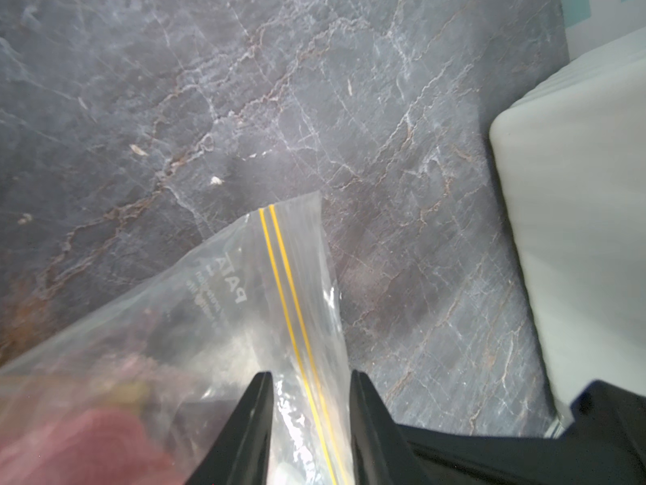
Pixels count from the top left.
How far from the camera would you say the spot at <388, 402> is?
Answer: around 6.9 inches
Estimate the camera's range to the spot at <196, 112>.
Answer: around 4.2 inches
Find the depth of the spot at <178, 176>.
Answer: around 4.1 inches
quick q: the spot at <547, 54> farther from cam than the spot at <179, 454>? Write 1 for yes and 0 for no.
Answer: 1
